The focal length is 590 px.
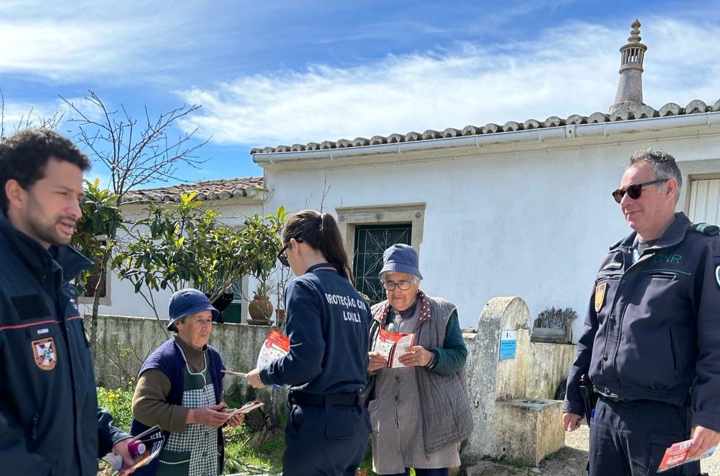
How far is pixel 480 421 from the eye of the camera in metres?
4.87

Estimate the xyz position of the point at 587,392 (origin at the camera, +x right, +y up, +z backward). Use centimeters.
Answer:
(112, -76, -288)

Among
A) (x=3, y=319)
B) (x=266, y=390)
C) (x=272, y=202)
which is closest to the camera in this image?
(x=3, y=319)

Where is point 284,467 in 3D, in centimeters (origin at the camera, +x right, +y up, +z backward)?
(-34, -104, -266)

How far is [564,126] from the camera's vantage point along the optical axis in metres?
7.54

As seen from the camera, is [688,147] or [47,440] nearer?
[47,440]

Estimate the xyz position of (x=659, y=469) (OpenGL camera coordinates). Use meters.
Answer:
(1.18, -0.91, -2.30)

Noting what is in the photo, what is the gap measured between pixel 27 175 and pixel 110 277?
34.9 feet

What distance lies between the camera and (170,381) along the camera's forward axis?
2.95 metres

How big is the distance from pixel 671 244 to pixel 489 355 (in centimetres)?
253

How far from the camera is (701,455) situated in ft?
7.63

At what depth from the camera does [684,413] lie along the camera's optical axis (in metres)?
2.46

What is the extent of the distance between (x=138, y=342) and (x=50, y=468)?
5.83 m

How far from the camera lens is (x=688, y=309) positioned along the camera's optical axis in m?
2.51

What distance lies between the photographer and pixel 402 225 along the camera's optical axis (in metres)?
9.24

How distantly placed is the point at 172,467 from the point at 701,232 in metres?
2.72

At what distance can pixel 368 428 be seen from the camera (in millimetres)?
2787

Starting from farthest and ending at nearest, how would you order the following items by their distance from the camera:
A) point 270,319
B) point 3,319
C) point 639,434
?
point 270,319 → point 639,434 → point 3,319

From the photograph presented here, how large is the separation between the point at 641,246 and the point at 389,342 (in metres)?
1.42

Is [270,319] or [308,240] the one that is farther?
[270,319]

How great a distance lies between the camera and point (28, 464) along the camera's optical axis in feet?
5.45

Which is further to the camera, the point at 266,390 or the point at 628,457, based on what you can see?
the point at 266,390

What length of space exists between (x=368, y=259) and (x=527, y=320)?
14.4ft
